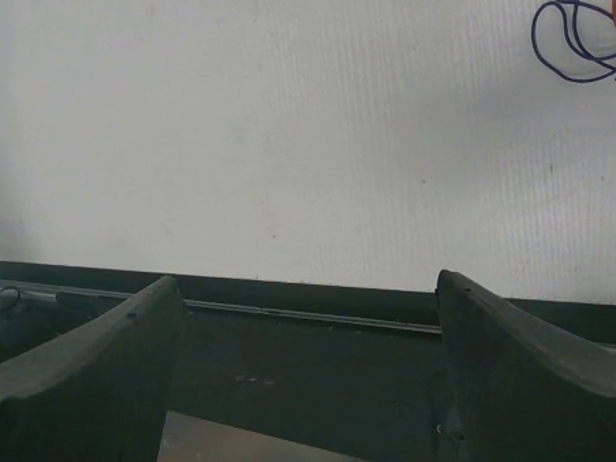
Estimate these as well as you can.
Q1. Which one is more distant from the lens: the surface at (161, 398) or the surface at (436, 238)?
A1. Looks like the surface at (436, 238).

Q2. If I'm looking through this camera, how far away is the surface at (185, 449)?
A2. Close to 23.6 in.

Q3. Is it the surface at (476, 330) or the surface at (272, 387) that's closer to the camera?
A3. That would be the surface at (476, 330).

